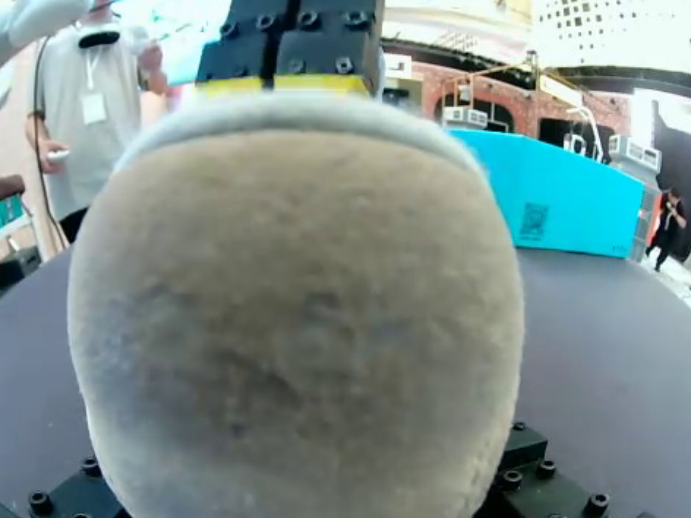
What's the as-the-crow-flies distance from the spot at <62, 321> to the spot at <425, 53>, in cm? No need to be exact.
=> The distance is about 614 centimetres.
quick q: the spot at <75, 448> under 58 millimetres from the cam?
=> Nope
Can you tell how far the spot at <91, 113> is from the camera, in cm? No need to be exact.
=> It's 63 centimetres away.
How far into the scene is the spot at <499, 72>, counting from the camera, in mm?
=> That's 4563 millimetres.
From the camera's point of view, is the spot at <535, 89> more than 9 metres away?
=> Nope
